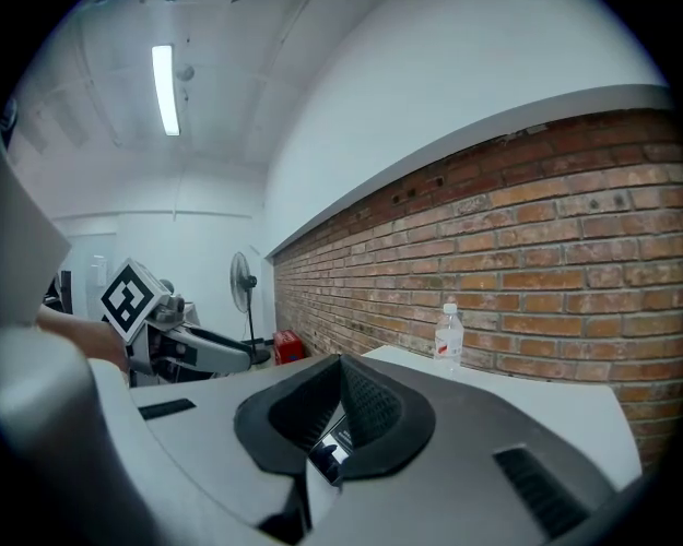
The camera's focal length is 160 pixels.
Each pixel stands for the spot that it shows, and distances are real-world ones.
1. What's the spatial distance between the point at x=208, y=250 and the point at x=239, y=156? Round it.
My estimate is 1.7 m.
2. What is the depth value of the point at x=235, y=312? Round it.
It's about 2.3 m away.
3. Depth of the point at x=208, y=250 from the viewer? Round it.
Roughly 2.1 m.
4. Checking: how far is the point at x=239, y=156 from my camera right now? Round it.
Maybe 2.2 m.
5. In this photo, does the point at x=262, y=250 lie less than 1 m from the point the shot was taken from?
no
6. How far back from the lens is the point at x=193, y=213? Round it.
Around 2.0 m.
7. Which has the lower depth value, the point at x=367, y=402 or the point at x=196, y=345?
That would be the point at x=367, y=402.
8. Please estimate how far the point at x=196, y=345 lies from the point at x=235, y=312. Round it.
I'd say 2.7 m.
